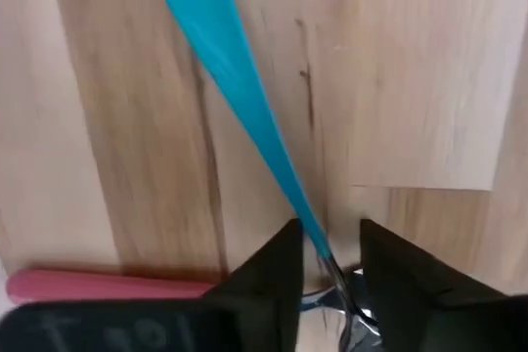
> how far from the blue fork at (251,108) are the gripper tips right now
Around 51 millimetres, I'd say.
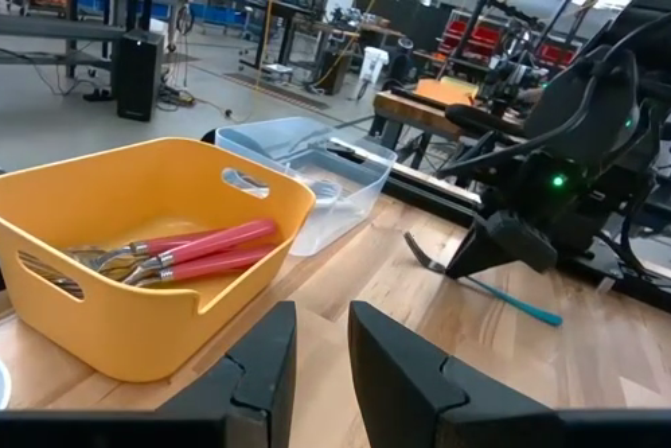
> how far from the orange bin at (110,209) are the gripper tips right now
Around 271 millimetres, I'd say.
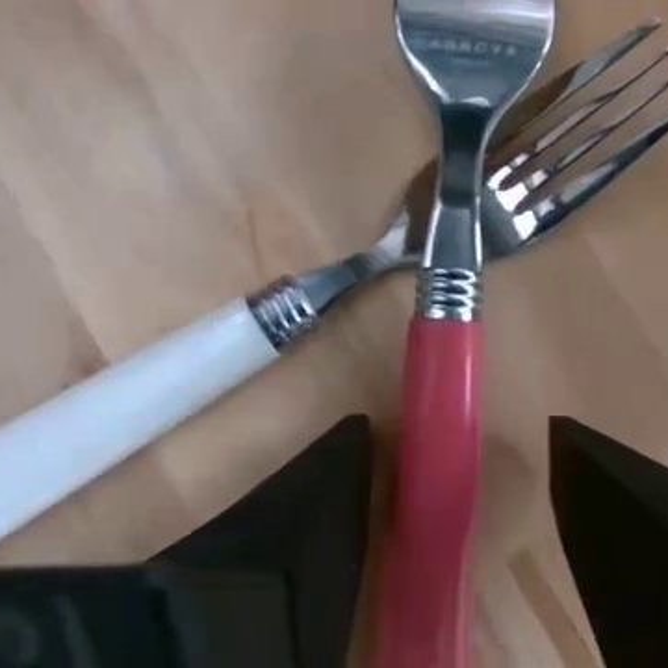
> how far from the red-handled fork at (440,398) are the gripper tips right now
Around 18 millimetres, I'd say.
